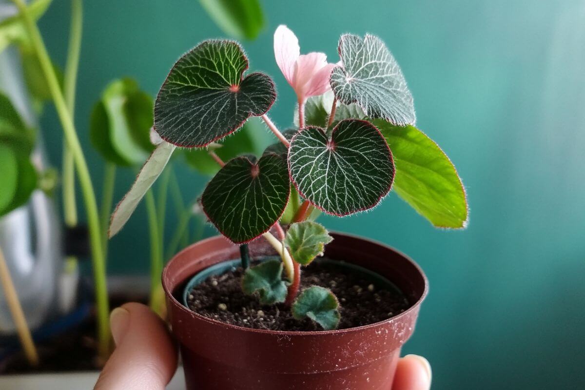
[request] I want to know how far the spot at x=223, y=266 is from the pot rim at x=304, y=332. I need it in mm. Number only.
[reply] 74
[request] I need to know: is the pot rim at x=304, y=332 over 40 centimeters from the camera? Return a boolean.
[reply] false
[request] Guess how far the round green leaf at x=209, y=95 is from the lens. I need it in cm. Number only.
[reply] 18
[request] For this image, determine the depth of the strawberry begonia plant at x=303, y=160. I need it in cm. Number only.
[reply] 17
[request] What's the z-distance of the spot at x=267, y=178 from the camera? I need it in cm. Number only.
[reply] 18
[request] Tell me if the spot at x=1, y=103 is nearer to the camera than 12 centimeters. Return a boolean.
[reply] false
